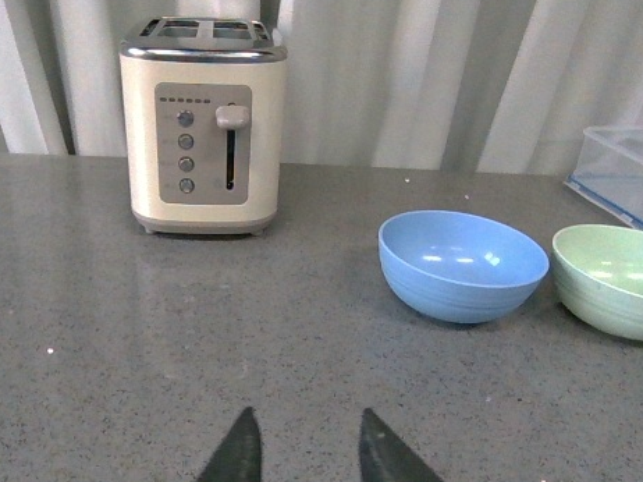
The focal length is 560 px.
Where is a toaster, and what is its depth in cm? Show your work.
Location: (202, 78)
Edges: (125, 125), (281, 125)
Size in the image = 281 - 125 = 156 px
True size ≈ 14.4 cm
Distance = focal length × true size / size in the image = 560 × 14.4 / 156 = 51.7 cm
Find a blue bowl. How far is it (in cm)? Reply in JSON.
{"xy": [462, 268], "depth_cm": 50.7}
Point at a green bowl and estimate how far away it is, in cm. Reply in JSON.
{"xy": [620, 263], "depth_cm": 50.6}
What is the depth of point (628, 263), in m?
0.504
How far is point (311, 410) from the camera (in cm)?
36.7
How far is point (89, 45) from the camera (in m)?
0.700
